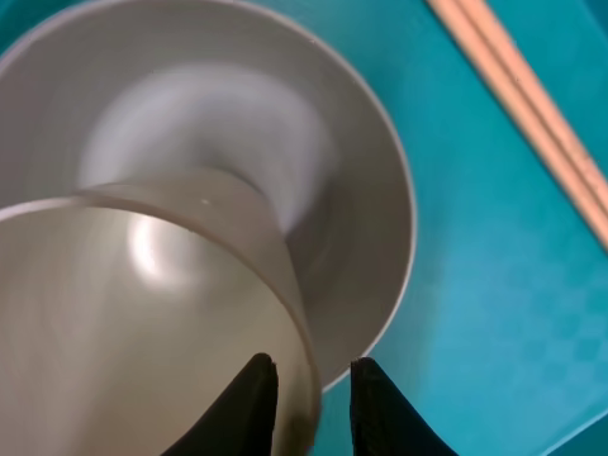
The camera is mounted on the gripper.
### Distance of the surface at <552, 275> relative to the grey-green bowl @ <72, 317> (centimeters)? Number only.
18.1

### Is the grey-green bowl @ <72, 317> less than 20 centimetres out from the lens?
Yes

### Depth estimate for the surface at <214, 285>, please. (in centimeters) Number only.
16.3

### What's the depth to the surface at <552, 275> (centimeters)? Number only.
17.0

